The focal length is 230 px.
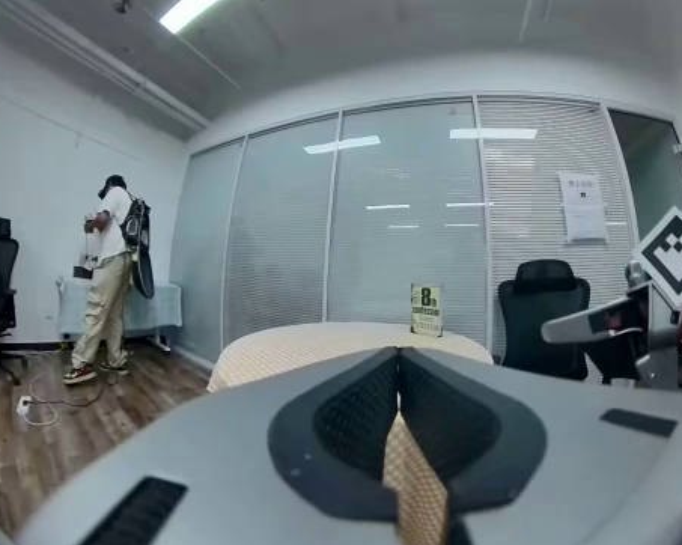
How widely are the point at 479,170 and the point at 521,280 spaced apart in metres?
0.774

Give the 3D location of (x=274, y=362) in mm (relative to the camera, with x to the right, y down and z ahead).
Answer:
(-217, 289, 733)

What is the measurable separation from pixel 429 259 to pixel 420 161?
69.6 centimetres

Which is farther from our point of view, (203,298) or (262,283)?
(203,298)

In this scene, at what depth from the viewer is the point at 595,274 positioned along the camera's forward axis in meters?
0.893

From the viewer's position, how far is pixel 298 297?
1737 millimetres

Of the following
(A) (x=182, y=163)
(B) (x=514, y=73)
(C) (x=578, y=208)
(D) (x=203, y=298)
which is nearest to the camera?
(C) (x=578, y=208)

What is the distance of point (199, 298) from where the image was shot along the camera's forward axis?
7.366 feet

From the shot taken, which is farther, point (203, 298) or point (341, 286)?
point (203, 298)

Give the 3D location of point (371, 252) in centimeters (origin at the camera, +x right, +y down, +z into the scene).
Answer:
(20.0, -13.5, 151.8)

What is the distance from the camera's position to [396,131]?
1.462 metres

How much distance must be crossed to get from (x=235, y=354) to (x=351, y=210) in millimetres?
1180

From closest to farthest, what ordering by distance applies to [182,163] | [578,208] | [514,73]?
[578,208], [514,73], [182,163]

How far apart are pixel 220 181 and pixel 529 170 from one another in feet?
9.116

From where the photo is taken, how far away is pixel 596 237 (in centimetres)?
87.7

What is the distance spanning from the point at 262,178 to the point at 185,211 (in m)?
1.217

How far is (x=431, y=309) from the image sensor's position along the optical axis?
3.337 feet

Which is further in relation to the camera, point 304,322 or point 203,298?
point 203,298

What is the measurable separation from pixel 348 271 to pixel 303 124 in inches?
55.48

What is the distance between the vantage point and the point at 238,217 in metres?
2.048

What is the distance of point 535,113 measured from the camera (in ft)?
3.329

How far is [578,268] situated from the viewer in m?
0.947

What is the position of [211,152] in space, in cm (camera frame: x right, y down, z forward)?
(-157.3, -132.9, 235.1)
